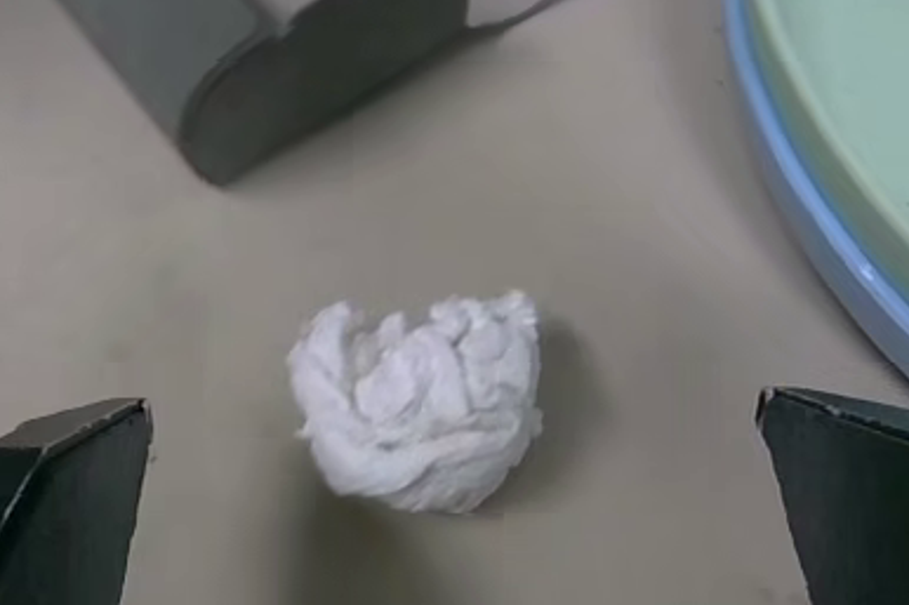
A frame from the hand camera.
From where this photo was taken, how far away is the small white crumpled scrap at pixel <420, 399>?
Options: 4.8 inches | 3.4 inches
4.8 inches
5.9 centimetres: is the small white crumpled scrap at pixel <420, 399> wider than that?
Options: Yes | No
No
